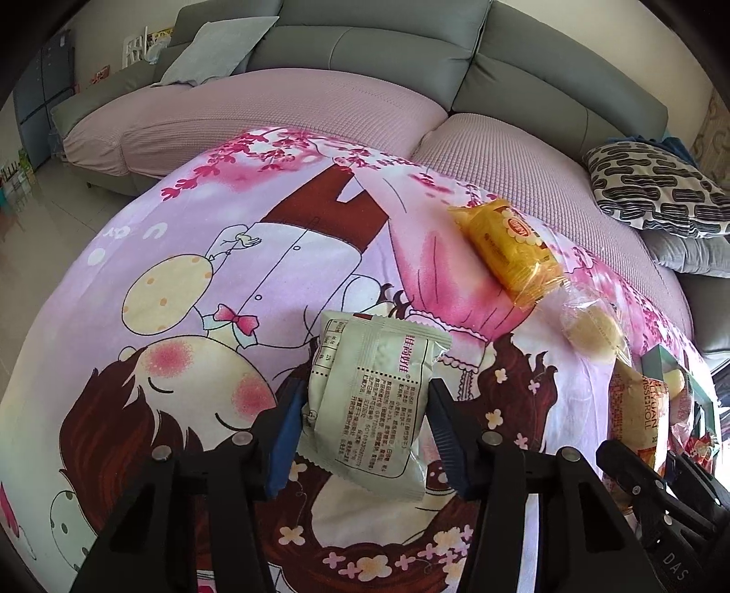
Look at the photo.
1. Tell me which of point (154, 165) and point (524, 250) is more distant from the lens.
Point (154, 165), by depth.
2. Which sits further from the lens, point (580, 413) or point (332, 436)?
Point (580, 413) is more distant.
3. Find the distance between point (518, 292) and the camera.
It's 7.4 inches away.
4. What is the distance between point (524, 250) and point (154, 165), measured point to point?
Straight line: 29.1 inches.
